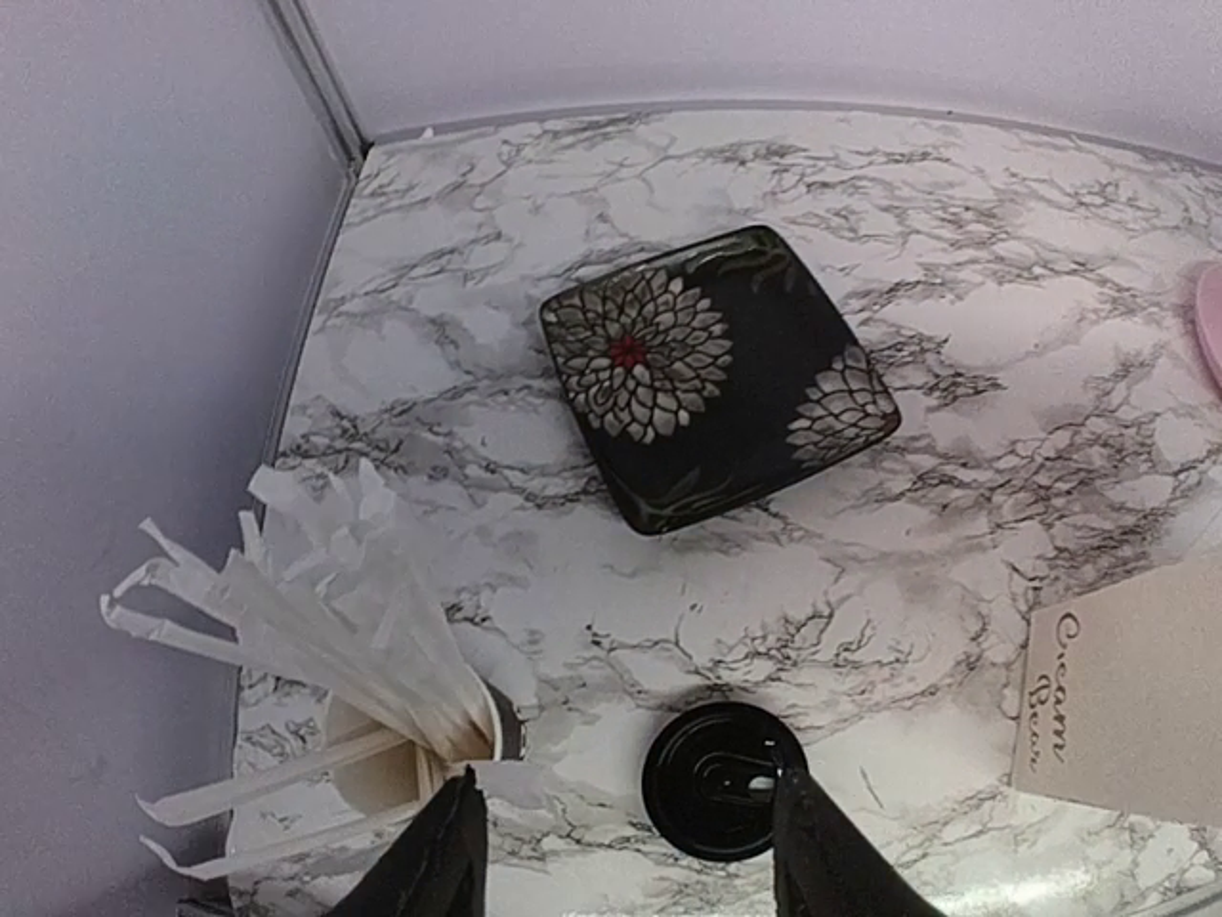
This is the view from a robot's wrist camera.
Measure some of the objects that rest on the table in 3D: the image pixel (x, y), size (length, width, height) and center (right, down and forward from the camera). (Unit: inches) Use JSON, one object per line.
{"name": "black floral square plate", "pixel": [713, 377], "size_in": [7.6, 7.5, 0.9], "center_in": [2.7, -2.4, 16.8]}

